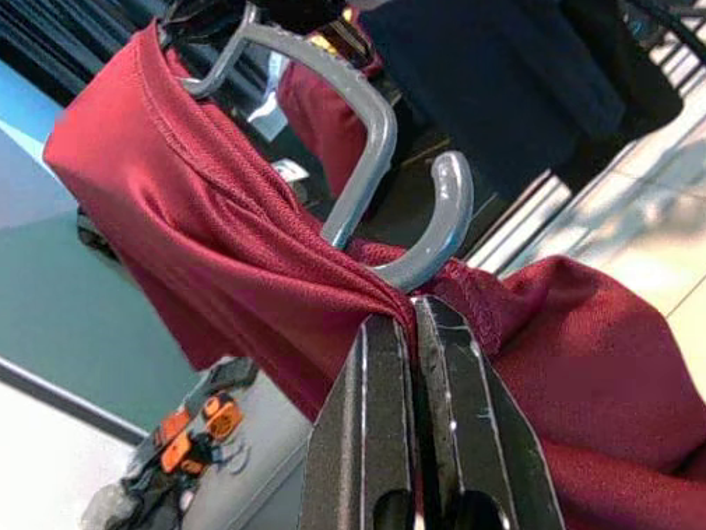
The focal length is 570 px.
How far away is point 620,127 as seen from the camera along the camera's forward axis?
113.0cm

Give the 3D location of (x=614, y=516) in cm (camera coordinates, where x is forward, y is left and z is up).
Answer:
(10.6, -4.9, -4.7)

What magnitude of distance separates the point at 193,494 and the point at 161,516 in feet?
0.223

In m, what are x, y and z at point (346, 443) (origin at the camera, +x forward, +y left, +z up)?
(0.071, 0.001, -0.022)

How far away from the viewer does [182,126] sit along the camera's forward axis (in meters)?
0.141

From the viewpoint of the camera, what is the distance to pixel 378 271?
0.109 metres

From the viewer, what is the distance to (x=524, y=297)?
0.431 feet

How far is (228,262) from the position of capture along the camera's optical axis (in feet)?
0.389

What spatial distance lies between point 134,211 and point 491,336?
0.090 metres

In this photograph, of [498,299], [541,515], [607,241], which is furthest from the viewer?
[607,241]

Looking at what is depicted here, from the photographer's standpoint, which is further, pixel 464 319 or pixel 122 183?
pixel 122 183

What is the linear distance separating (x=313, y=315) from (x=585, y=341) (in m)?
0.069

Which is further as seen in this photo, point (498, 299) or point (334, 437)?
point (498, 299)

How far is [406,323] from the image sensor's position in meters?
0.094

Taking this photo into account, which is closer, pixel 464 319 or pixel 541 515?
pixel 541 515

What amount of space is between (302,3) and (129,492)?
1185 millimetres

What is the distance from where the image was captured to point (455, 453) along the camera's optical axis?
68 mm

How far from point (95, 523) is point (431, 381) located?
1.296m

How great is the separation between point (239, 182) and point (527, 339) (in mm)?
77

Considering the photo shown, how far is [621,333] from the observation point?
13.3cm

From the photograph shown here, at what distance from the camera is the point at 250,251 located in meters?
0.115

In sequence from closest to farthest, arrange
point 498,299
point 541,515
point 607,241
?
point 541,515 → point 498,299 → point 607,241

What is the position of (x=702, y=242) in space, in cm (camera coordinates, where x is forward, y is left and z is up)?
(107.2, -67.9, 4.3)
